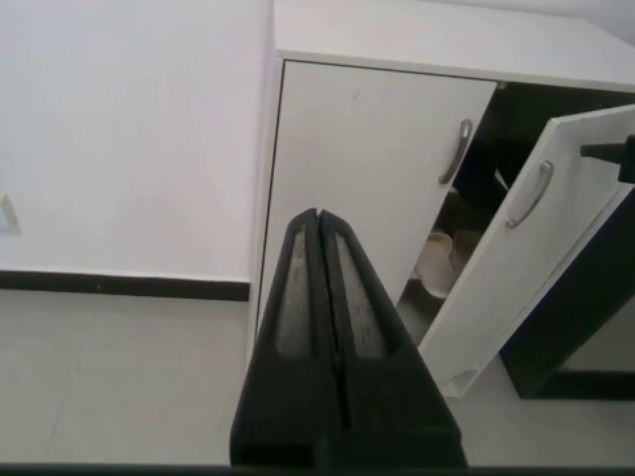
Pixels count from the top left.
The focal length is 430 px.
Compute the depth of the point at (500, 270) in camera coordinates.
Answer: 540 millimetres.
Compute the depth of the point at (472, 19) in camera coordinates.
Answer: 529 millimetres.
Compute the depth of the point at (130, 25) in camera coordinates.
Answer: 558 millimetres.
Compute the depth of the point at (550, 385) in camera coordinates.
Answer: 875 millimetres.
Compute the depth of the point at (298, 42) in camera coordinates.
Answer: 384 millimetres.
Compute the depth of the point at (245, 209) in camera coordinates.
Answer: 780 millimetres.
